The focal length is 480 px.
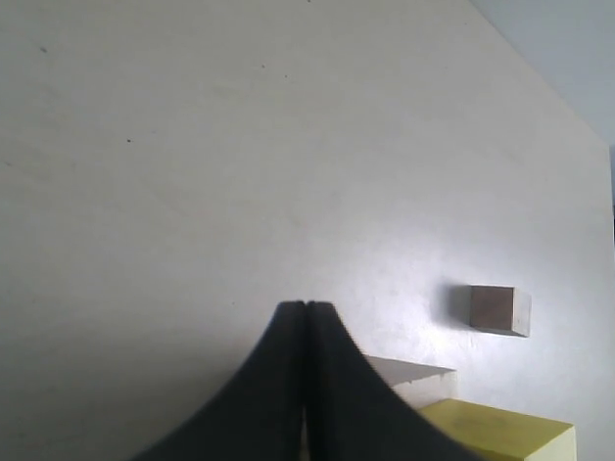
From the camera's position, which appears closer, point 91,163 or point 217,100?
point 91,163

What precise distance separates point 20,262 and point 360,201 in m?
0.22

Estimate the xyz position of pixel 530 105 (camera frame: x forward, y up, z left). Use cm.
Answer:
(62.2, 16.2, -28.7)

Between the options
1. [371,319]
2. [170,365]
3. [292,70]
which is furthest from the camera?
[371,319]

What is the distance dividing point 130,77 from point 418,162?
10.17 inches

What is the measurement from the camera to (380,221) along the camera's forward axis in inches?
14.31

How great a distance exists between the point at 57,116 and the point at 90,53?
34mm

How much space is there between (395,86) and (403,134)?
0.04 m

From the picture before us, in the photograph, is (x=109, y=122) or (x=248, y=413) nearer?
(x=248, y=413)

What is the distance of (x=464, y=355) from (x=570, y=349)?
0.31 meters

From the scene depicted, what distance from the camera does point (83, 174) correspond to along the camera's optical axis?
205mm

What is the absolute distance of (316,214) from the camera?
1.024ft

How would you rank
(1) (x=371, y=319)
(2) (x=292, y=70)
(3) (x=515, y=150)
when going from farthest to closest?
(3) (x=515, y=150)
(1) (x=371, y=319)
(2) (x=292, y=70)

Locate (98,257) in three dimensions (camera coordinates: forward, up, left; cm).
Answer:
(20.8, -1.2, 9.0)

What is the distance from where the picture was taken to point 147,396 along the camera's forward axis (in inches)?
8.71

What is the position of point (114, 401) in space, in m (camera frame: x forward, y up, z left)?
(0.210, -0.073, 0.082)

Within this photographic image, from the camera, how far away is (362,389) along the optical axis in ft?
0.26

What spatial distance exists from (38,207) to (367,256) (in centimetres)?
21.9

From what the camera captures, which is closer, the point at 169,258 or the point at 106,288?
the point at 106,288

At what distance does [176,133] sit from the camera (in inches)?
9.41

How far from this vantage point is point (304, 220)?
0.993 ft

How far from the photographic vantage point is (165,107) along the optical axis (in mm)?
235

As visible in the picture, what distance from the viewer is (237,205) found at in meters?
0.27
